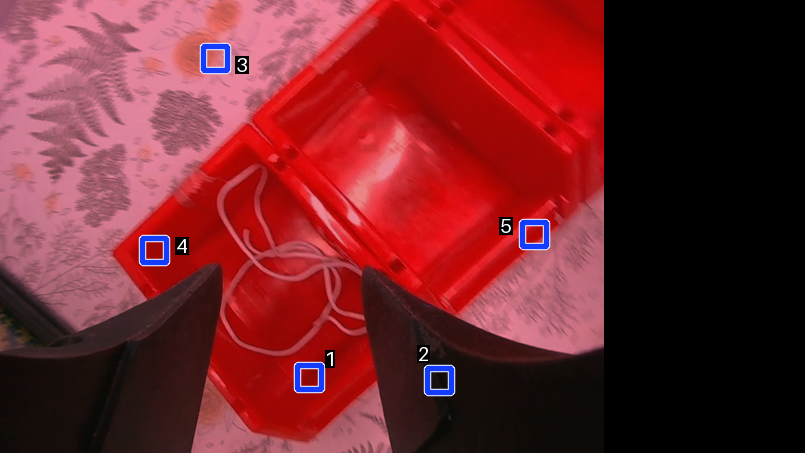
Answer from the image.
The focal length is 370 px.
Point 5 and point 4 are 24.2 centimetres apart.
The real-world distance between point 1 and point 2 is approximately 22.7 centimetres.
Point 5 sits 23.2 centimetres from the camera.
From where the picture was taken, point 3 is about 31.3 centimetres away.
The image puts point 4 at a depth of 23.6 centimetres.
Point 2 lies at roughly 7.0 centimetres from the camera.
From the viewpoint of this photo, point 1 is 28.1 centimetres away.
